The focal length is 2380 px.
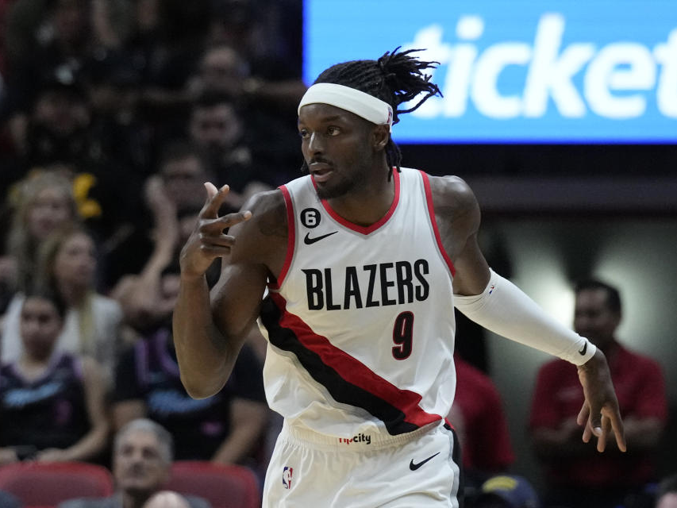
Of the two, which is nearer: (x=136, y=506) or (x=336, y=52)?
(x=136, y=506)

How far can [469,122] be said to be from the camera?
622 inches

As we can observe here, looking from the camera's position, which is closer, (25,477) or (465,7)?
(25,477)

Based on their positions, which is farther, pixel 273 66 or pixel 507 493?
pixel 273 66

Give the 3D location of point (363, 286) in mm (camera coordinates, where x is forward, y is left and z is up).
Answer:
(6867, -71, -95)

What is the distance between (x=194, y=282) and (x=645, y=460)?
268 inches

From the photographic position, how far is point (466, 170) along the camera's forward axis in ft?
52.2

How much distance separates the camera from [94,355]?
45.0ft

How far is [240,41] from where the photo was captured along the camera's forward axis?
17.2 metres

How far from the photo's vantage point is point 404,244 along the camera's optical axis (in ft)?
23.1

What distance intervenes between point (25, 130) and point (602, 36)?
4071 millimetres

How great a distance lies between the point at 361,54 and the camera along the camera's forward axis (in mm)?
16187

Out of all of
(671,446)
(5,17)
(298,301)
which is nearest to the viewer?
(298,301)

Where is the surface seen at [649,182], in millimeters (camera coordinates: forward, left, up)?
(15645, -2045, 472)

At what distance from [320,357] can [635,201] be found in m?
9.02

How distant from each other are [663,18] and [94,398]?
4.84 meters

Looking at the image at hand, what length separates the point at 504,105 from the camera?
15775 mm

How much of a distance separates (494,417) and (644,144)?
3.37 meters

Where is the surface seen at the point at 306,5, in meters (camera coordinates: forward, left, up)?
(16.33, 0.22, 1.70)

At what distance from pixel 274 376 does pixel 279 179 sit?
844 cm

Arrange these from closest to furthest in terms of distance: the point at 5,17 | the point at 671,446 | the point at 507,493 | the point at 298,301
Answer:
the point at 298,301, the point at 507,493, the point at 671,446, the point at 5,17

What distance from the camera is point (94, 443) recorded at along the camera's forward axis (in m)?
13.1

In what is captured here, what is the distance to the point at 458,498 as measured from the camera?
7146 mm
